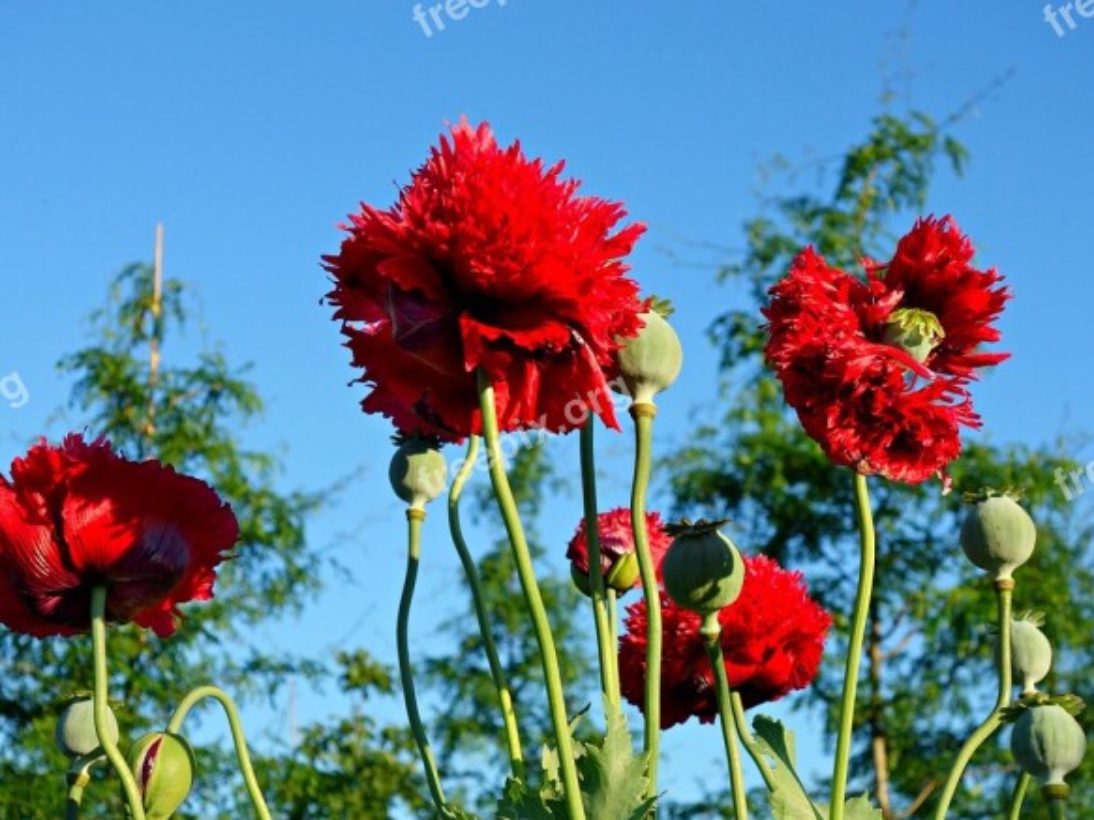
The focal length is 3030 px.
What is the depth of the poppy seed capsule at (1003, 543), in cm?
118.3
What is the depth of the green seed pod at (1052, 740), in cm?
116.6
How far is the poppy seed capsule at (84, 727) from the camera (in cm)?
114.8
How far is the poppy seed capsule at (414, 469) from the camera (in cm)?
122.1
